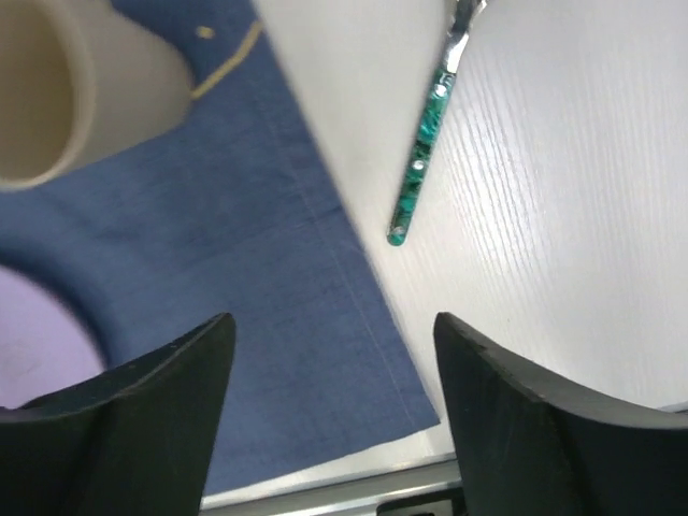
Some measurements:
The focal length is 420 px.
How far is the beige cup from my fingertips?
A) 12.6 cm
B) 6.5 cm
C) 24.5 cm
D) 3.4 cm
A) 12.6 cm
